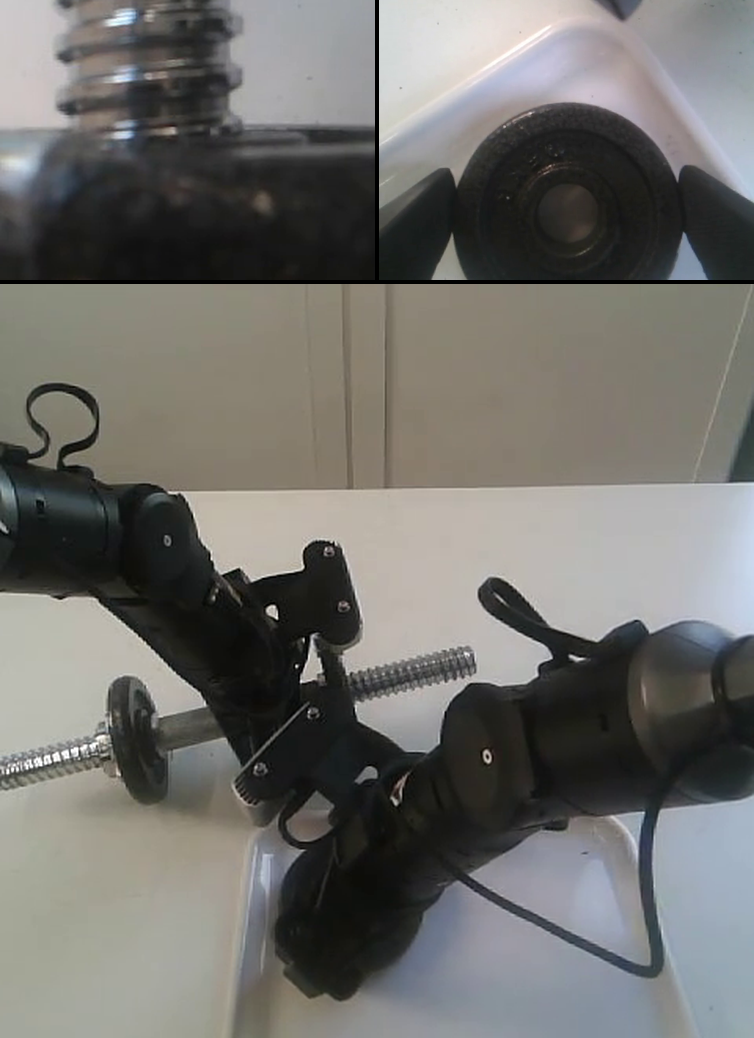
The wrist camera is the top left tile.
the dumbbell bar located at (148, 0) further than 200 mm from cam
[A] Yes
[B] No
B
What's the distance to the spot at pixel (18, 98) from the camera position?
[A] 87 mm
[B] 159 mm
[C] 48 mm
B
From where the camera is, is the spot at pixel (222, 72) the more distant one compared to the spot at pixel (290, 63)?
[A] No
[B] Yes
A
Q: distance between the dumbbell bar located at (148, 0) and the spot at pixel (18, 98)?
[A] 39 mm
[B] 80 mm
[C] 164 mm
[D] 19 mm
B
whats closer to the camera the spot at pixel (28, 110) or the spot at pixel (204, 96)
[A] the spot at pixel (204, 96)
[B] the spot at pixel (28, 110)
A
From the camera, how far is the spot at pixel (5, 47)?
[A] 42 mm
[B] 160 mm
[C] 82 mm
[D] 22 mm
B
